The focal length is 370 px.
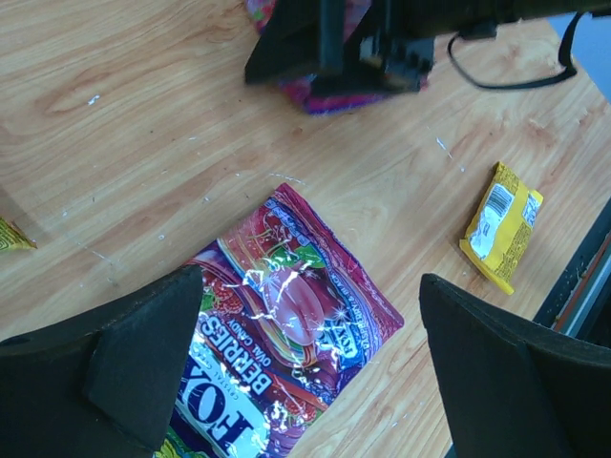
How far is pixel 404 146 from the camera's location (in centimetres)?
33.5

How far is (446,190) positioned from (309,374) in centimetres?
20.9

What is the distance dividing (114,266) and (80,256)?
1.9 centimetres

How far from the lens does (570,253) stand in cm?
38.2

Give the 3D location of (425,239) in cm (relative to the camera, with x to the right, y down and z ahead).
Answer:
(9.7, 0.6, 31.7)

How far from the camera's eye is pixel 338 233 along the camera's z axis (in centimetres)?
28.8

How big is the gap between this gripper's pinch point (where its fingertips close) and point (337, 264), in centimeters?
11.1

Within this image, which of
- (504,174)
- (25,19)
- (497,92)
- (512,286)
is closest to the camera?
(25,19)

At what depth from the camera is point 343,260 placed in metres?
0.262

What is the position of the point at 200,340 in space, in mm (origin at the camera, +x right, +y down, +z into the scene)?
(-63, 61, 211)

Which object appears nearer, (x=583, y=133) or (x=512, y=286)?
(x=512, y=286)

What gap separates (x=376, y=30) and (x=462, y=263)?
212 mm

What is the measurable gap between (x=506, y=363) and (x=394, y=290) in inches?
8.37

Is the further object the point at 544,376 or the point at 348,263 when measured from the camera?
the point at 348,263

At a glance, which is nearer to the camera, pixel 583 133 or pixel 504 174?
pixel 504 174

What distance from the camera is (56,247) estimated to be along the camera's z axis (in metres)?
0.217

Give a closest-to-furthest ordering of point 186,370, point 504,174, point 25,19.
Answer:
point 186,370 < point 25,19 < point 504,174

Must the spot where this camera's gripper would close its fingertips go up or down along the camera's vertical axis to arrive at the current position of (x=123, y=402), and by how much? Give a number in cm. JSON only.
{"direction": "down", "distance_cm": 2.3}

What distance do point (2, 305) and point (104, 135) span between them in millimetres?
117

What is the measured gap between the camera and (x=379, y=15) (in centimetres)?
19.1

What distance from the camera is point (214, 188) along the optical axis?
26.1cm

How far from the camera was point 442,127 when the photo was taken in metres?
0.359

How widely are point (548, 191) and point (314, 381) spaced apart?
12.94 inches

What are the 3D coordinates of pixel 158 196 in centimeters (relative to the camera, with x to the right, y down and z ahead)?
(-10.1, -2.4, 24.6)

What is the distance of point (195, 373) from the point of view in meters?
0.205

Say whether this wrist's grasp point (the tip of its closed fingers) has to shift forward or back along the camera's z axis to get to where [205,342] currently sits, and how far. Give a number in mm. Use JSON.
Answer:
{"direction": "forward", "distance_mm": 63}

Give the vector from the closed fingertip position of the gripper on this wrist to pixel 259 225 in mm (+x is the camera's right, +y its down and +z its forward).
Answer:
(-33, -23, 94)
